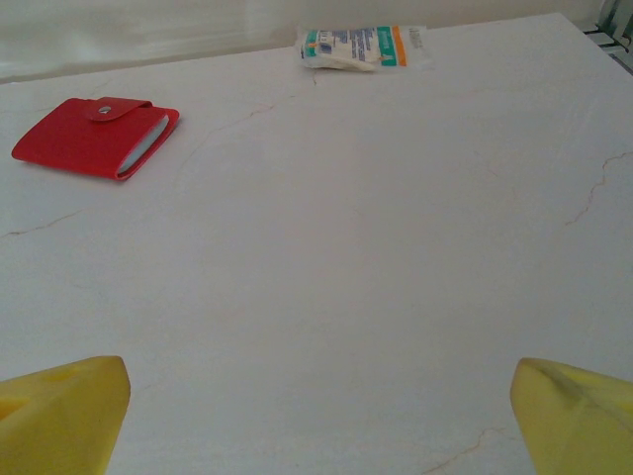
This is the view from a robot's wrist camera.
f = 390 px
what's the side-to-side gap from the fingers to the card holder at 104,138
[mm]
left: 162 mm

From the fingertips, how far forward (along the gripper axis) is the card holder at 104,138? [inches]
8.8 in

